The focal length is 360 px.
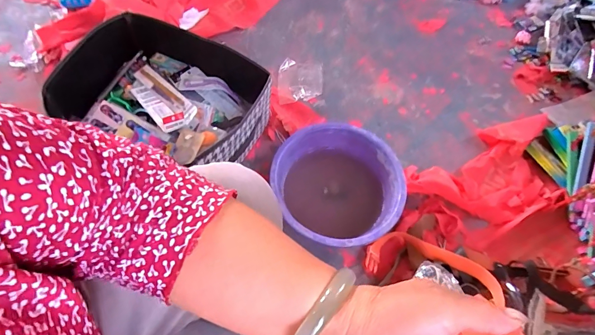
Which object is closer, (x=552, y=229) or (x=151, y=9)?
(x=552, y=229)

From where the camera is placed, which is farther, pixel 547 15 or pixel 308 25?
pixel 547 15

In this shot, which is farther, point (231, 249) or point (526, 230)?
point (526, 230)

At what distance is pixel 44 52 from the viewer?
3.314 ft

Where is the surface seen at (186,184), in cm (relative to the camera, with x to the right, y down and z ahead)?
(-8.4, 1.3, 27.1)

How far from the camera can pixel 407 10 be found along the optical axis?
124.6cm

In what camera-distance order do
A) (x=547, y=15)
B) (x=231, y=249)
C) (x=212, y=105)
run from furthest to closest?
(x=547, y=15)
(x=212, y=105)
(x=231, y=249)

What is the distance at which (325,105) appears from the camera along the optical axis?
101.7 centimetres

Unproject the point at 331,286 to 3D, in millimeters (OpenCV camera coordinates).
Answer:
(23, 81, 244)

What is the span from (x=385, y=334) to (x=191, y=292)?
0.130 m

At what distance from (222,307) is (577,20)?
53.60 inches

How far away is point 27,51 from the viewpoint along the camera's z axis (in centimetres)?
105.5

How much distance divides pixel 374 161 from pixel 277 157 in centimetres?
22.5

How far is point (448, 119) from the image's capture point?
104.4 centimetres

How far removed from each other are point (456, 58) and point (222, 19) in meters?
0.759

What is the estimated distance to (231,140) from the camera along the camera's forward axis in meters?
0.732

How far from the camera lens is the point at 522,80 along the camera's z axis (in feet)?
3.674

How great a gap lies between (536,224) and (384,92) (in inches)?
20.29

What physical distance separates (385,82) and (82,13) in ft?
2.734

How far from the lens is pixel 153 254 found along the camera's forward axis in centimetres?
24.8

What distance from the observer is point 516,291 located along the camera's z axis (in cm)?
78.2

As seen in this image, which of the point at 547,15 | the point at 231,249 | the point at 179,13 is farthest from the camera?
the point at 547,15

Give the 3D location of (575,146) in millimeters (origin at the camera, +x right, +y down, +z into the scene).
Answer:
(705, -55, 912)
